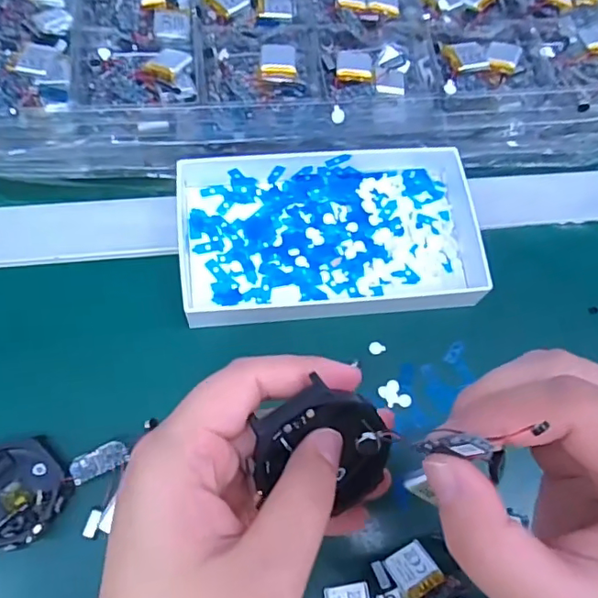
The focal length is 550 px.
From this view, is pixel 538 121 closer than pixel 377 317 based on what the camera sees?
No

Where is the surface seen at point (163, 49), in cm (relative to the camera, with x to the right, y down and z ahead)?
(-8.2, -15.0, 33.5)

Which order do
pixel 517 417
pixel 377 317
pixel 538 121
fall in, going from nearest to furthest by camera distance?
pixel 517 417 < pixel 377 317 < pixel 538 121

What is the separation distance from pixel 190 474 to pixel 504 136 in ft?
0.998

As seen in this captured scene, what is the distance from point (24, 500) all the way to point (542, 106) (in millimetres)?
378

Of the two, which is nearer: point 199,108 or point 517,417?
point 517,417

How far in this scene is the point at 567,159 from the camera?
0.381m

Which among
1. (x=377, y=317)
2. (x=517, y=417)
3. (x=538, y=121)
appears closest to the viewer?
(x=517, y=417)

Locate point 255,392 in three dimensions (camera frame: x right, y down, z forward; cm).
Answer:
(-1.4, 3.1, 17.9)

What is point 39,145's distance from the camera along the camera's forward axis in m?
0.332

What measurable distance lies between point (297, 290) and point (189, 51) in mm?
158

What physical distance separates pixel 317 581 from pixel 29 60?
31.8 cm

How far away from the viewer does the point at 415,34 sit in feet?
1.184

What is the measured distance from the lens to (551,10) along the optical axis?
14.75 inches

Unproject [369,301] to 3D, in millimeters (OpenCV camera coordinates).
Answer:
(42, 2, 329)

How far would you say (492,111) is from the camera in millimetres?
349

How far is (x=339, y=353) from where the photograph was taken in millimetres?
315

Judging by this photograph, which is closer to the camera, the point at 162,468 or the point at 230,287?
the point at 162,468

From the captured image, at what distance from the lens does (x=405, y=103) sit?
344mm

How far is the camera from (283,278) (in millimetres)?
330

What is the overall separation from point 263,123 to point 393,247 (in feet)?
0.363

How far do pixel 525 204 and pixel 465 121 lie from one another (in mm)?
74

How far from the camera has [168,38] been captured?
13.35 inches
